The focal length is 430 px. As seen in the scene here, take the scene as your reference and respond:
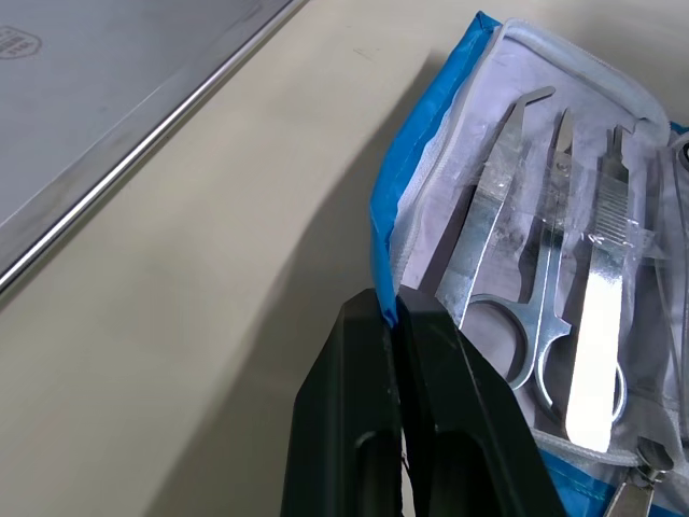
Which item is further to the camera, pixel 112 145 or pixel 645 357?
pixel 112 145

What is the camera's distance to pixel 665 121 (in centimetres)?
16.5

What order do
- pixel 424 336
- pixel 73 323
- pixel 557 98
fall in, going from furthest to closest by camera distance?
pixel 557 98
pixel 73 323
pixel 424 336

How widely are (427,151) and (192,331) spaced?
0.09 meters

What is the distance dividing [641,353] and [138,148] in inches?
6.12

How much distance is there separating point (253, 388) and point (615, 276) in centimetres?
10.3

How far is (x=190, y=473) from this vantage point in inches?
3.33

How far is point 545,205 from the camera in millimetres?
130

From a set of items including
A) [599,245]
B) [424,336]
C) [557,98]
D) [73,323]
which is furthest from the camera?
[557,98]

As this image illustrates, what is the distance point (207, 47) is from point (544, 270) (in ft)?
0.50

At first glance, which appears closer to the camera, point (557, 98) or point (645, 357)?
point (645, 357)

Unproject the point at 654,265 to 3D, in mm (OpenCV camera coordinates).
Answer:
(90, 2, 122)

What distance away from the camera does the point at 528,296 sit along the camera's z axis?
0.376ft

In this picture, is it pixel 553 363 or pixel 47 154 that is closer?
pixel 553 363

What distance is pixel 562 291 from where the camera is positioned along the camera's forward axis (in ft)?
0.38

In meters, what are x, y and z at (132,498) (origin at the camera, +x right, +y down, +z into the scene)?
(-0.041, 0.046, 0.081)

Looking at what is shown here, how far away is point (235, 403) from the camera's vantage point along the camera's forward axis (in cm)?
9.3

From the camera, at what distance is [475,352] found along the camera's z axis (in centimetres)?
7.0

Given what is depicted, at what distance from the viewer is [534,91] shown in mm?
163

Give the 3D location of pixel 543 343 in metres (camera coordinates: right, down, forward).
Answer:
(0.050, 0.021, 0.106)

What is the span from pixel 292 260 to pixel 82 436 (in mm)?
62

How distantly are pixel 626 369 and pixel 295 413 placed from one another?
0.09m

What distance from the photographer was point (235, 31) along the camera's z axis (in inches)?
6.95
